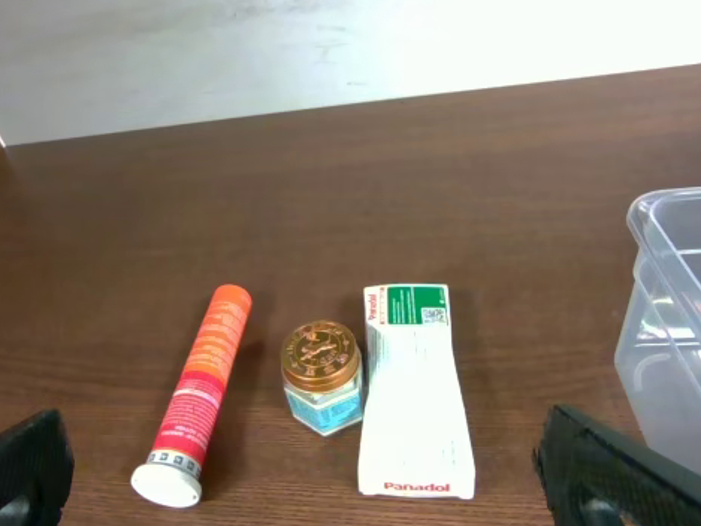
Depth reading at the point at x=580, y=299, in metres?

0.318

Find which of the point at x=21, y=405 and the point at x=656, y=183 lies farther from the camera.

point at x=656, y=183

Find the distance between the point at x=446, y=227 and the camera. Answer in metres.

0.390

